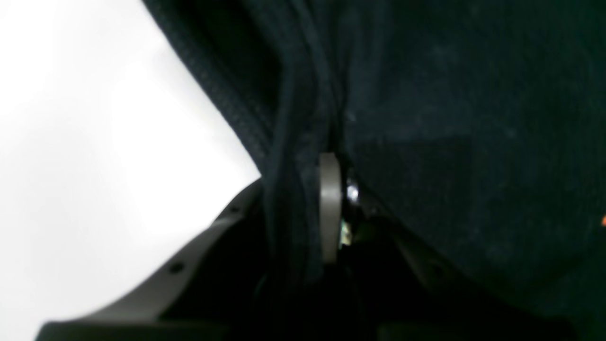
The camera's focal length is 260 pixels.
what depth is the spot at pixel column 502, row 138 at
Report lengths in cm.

13.3 cm

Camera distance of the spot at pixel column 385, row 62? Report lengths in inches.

4.9 in

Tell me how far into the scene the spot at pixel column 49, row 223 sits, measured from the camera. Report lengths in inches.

5.6 in

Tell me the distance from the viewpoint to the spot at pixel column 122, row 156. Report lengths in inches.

5.4 in

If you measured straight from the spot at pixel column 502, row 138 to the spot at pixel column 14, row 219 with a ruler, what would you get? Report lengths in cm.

27.1 cm

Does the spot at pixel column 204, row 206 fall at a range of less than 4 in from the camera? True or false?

false

